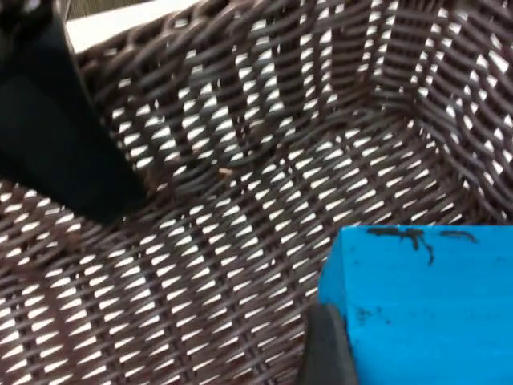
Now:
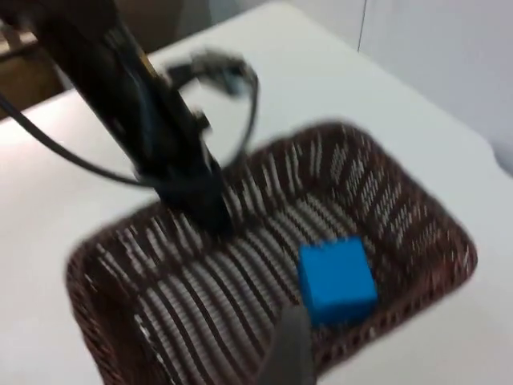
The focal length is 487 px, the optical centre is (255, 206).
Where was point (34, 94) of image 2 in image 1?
out of view
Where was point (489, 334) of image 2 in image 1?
out of view
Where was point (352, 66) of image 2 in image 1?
out of view
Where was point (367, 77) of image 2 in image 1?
out of view
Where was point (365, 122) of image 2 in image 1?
out of view
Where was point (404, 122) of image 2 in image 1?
out of view
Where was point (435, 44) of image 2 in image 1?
out of view
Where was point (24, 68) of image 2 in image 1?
out of view
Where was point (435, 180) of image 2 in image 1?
out of view
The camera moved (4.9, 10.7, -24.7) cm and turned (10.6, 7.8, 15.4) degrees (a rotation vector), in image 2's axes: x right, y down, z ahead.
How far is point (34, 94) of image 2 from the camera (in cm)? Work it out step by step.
Match in image 1: out of view, so can't triangulate
Depth by eye ~ 204.6 cm
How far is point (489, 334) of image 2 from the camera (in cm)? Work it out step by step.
Match in image 1: out of view, so can't triangulate
Depth by eye ~ 53.5 cm
